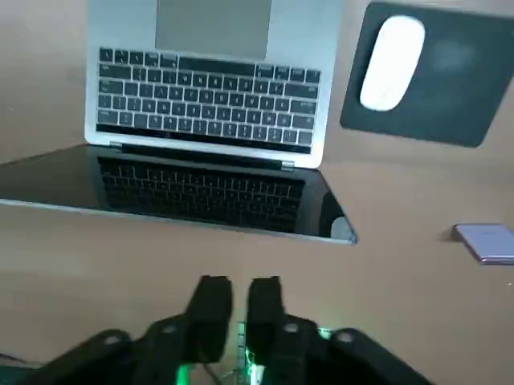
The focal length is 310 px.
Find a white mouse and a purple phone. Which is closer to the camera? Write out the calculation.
White mouse: at (391, 63), depth ~ 39.9 cm
Purple phone: at (487, 243), depth ~ 47.6 cm
Comparison: 39.9 < 47.6
Answer: white mouse
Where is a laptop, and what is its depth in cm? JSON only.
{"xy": [210, 96], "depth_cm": 39.1}
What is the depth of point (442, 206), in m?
0.504
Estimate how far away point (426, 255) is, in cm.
54.8
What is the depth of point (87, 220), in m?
0.576
